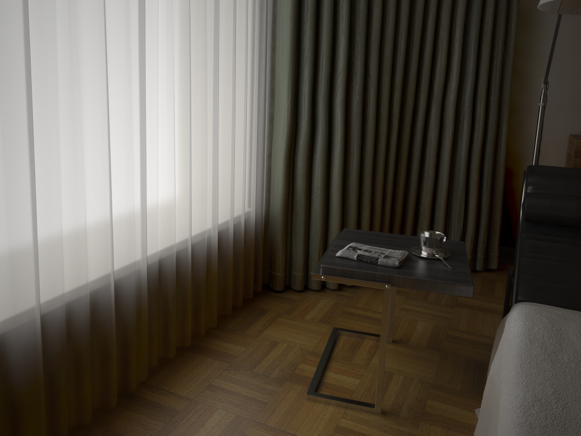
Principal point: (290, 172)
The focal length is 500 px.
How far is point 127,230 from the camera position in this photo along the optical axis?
1.71 m

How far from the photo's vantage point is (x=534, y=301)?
1.99 metres

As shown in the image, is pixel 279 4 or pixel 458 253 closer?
pixel 458 253

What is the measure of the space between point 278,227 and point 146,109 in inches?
45.5

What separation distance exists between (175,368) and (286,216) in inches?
39.1

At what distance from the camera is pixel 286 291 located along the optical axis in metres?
2.81

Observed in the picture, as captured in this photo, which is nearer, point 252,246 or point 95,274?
point 95,274

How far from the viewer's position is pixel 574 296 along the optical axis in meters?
1.97

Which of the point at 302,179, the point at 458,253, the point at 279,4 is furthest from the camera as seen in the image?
the point at 302,179

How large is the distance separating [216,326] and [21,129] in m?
1.34

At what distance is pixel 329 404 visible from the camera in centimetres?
184

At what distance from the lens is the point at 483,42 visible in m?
2.96

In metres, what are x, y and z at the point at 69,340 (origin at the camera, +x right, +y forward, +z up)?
(-0.69, 1.57, -0.52)

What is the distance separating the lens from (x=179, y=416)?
1.74m

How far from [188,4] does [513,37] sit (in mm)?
2075

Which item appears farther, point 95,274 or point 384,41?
point 384,41

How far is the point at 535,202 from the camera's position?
7.27 feet

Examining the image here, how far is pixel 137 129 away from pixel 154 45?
0.30m

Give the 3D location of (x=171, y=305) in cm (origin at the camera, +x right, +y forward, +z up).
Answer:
(-47, 199, -52)

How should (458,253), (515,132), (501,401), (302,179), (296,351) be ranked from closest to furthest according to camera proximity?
(501,401) → (458,253) → (296,351) → (302,179) → (515,132)

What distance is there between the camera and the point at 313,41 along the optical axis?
8.37ft

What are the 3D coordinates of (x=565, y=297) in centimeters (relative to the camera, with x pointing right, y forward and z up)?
(108, 198, -49)

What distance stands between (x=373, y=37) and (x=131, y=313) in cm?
182
